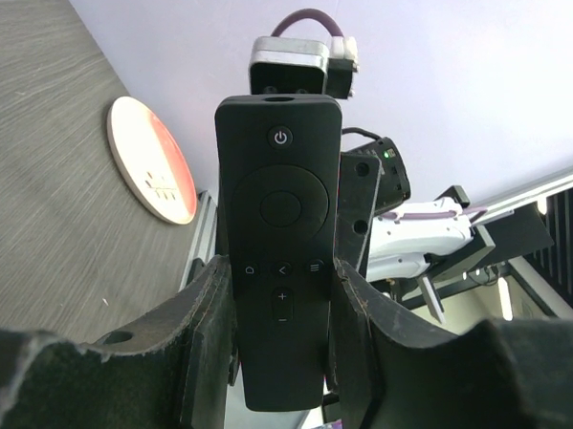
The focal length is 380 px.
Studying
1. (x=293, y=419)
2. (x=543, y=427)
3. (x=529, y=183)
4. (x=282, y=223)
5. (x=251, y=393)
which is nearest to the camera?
(x=543, y=427)

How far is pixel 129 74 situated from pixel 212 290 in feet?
2.070

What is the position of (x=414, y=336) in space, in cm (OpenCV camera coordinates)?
(2.4, 2.3, 6.8)

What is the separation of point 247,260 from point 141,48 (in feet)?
1.965

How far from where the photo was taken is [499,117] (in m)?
0.728

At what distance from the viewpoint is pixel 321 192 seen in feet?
0.399

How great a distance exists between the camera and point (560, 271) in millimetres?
3428

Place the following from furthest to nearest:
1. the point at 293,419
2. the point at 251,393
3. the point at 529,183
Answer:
1. the point at 529,183
2. the point at 293,419
3. the point at 251,393

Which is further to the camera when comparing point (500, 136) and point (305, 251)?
point (500, 136)

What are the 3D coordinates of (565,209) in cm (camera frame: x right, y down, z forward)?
(239.2, -4.1, 315.1)

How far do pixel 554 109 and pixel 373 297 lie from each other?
83.5 cm

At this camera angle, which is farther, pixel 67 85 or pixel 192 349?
pixel 67 85

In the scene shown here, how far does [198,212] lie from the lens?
2.259ft

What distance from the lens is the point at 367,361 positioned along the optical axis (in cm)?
7.1

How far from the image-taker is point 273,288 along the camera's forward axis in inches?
5.49

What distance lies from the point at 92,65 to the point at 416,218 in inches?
19.09

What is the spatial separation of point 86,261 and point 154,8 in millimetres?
425

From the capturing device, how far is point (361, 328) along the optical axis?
78 millimetres

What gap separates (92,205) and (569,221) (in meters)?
3.794

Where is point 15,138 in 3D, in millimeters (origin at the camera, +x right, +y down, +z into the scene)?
(-249, -70, 344)

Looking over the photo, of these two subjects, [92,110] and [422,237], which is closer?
[422,237]

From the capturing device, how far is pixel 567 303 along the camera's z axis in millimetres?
3415

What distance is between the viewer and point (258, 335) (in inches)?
5.98
